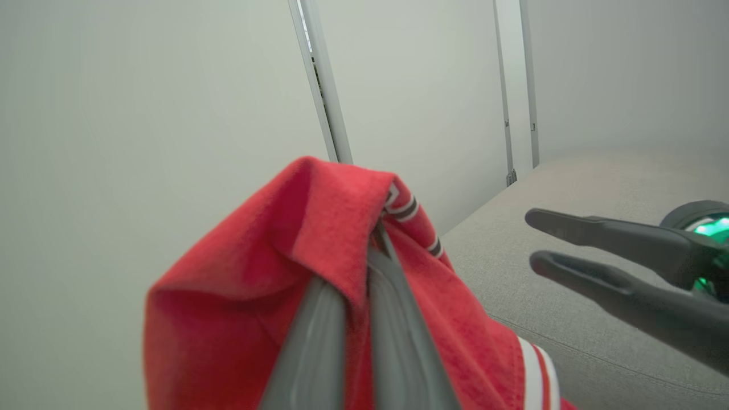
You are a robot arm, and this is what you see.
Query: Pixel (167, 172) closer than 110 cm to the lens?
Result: Yes.
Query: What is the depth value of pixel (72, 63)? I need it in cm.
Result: Approximately 40.9 cm.
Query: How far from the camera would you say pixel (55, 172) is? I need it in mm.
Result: Roughly 406 mm from the viewpoint.
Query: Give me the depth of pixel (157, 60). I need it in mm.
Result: Close to 485 mm.
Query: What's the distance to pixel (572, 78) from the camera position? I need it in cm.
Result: Maybe 116.7 cm.
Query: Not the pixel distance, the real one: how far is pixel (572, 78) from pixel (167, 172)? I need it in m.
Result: roughly 1.497 m
